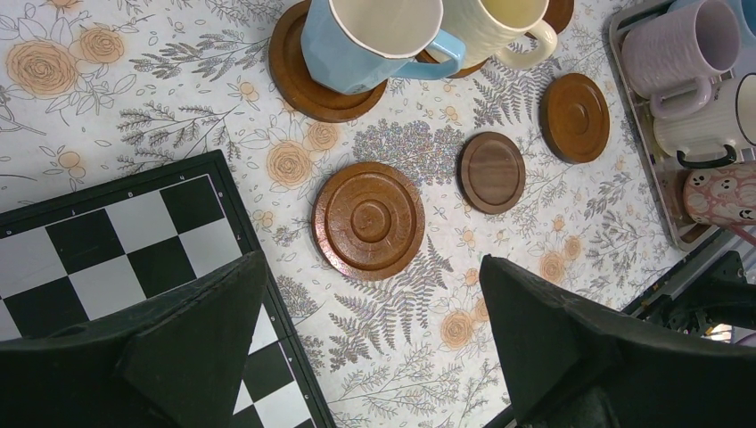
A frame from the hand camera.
[request] In this image, how far are the gripper's fingertips from the black-and-white chequered board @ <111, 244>?
a: 21.9 centimetres b: 10.1 centimetres
[reply] a: 21.9 centimetres
[request] How far must the fingertips go to be at the light blue cup @ <376, 22>?
a: 70.5 centimetres b: 22.6 centimetres c: 39.9 centimetres
[reply] b: 22.6 centimetres
[request] Tool tip moves 7.1 centimetres along its heading. Still short of the orange-brown coaster @ <368, 214> afterwards?
a: No b: Yes
[reply] b: Yes
